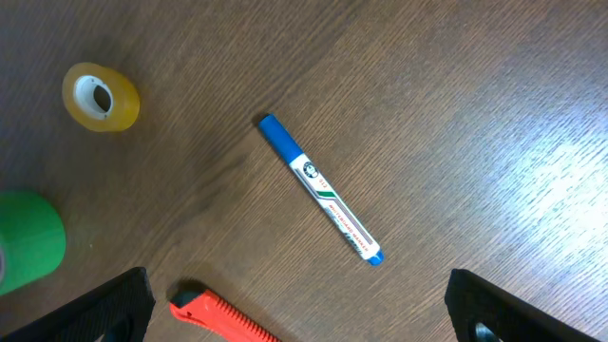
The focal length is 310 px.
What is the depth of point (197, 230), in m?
0.267
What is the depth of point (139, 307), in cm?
8.7
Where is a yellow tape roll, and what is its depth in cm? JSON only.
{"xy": [106, 115], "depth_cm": 24.8}
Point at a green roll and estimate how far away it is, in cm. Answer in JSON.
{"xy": [32, 233], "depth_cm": 26.4}
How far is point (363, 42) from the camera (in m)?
0.226
